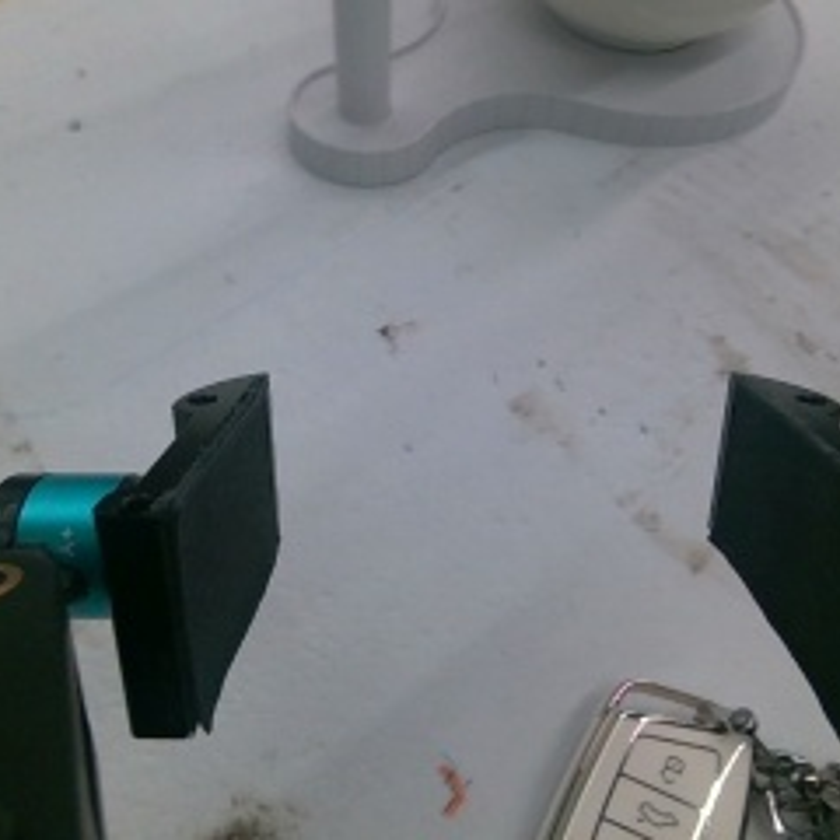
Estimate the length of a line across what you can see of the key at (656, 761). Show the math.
Real span ≈ 4.0 cm
Endpoints: (575, 761), (750, 761)
Apparent span = 750 − 575 = 175 px
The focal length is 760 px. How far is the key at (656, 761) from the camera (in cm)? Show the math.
Distance = focal length × real span / apparent span = 760 × 4.0 / 175 = 17.4 cm
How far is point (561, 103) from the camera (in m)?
0.305
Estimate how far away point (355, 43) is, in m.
0.261
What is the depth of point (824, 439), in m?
0.086
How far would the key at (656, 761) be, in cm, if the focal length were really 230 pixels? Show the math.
Distance = focal length × real span / apparent span = 230 × 4.0 / 175 = 5.3 cm
